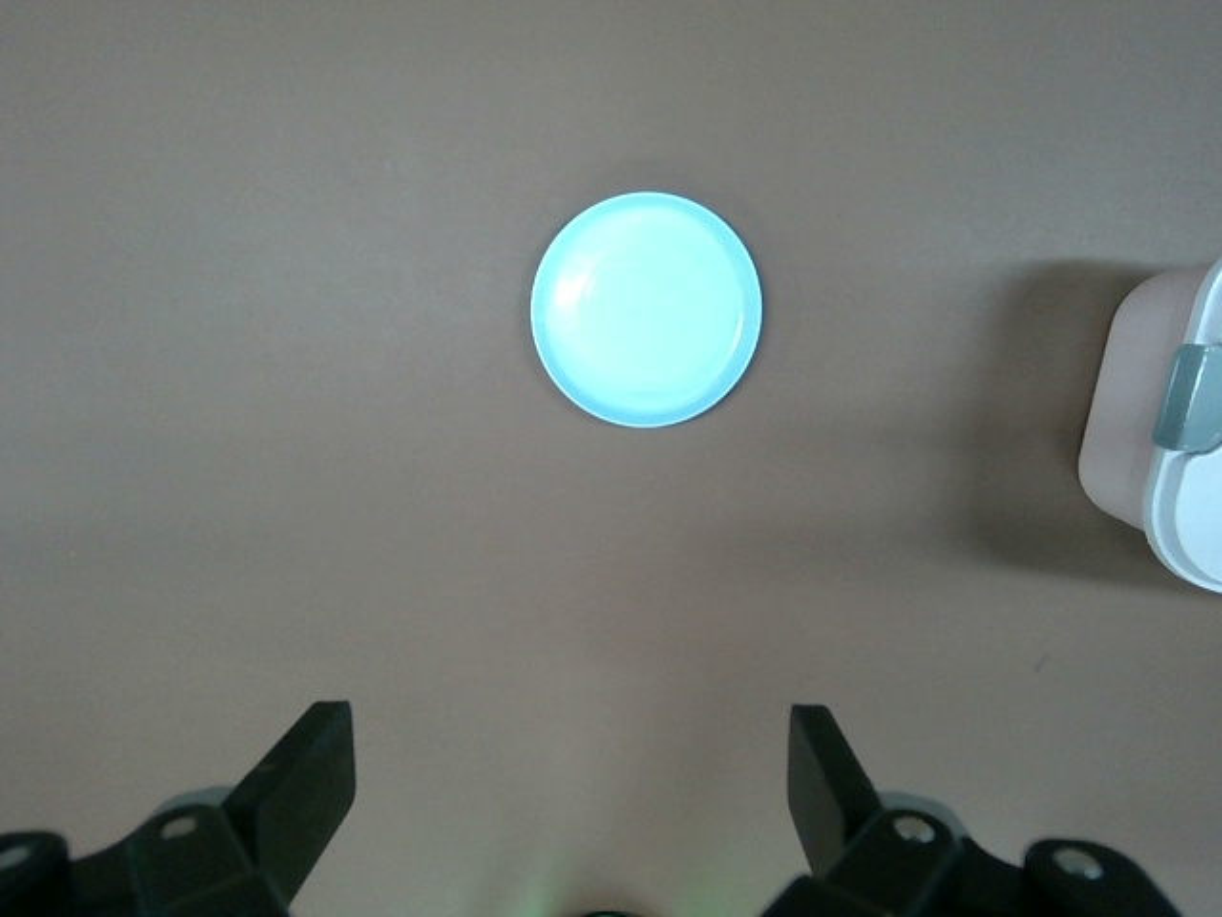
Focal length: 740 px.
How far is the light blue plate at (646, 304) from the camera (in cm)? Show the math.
True span ≈ 18.5 cm
Edge pixels: (646, 193), (646, 426)
Apparent span = 426 - 193 = 233 px
Depth = focal length × true span / apparent span = 740 × 18.5 / 233 = 58.8 cm
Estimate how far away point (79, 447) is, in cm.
66.2
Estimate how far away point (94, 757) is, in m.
0.716
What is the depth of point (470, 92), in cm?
59.1
